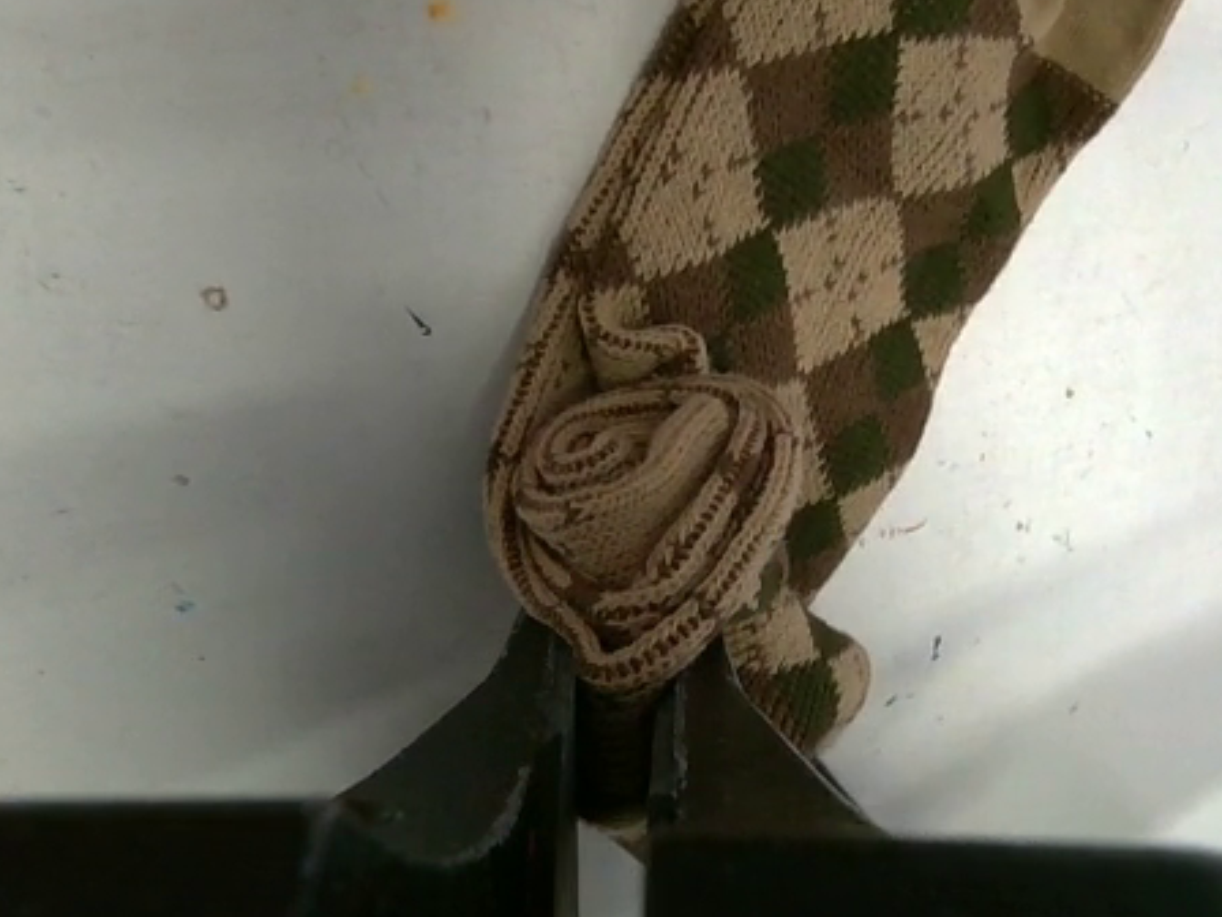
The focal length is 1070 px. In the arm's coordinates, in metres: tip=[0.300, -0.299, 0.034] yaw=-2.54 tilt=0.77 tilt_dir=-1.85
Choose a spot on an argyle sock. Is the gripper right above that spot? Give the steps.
Argyle sock: at (917, 15)
Going straight down, the gripper lands at: (549, 553)
Offset right in the image: about 0.058 m
Offset up in the image: about 0.078 m
Image right, in the arm's axes = (cos(yaw), sin(yaw)) = (cos(-2.54), sin(-2.54)) = (-0.824, -0.566)
Image up, in the arm's axes = (-sin(yaw), cos(yaw)) = (0.566, -0.824)
Move = offset right * image right + offset up * image up = 0.058 * (-0.824, -0.566) + 0.078 * (0.566, -0.824) = (-0.004, -0.097) m
Goal = tip + move = (0.300, -0.299) + (-0.004, -0.097) = (0.296, -0.396) m
Length of the move = sqrt((-0.004)^2 + (-0.097)^2) = 0.097 m
Lined up (within 0.02 m)? 0.097 >= 0.02, so no
